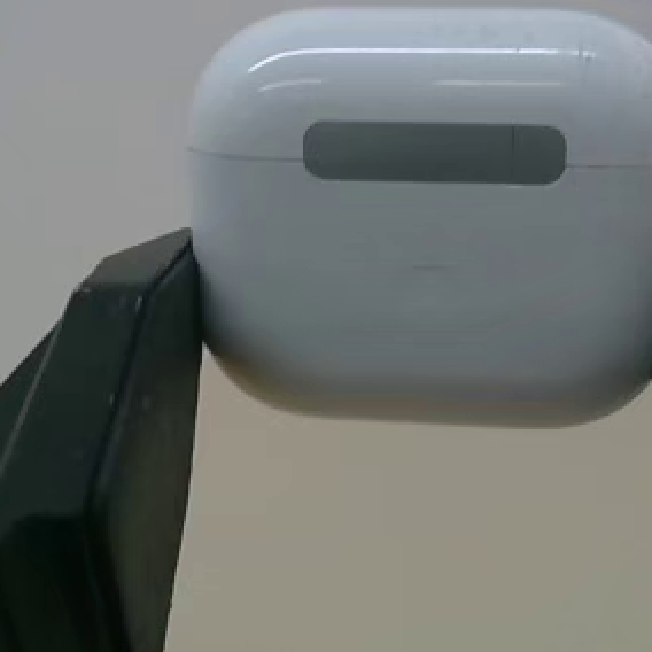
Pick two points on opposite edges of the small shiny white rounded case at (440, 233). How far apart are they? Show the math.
Actual span ≈ 4.0 cm
Endpoints: (440, 10), (440, 418)
Span in the image = 418 − 10 = 408 px
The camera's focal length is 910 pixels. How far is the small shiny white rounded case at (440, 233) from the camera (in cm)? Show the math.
Distance = focal length × actual span ÷ span in the image = 910 × 4.0 ÷ 408 = 8.9 cm
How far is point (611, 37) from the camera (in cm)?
8.5
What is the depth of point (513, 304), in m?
0.087
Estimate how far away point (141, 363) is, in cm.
7.2
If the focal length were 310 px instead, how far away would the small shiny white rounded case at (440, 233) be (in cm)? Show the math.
Distance = focal length × actual span ÷ span in the image = 310 × 4.0 ÷ 408 = 3.0 cm
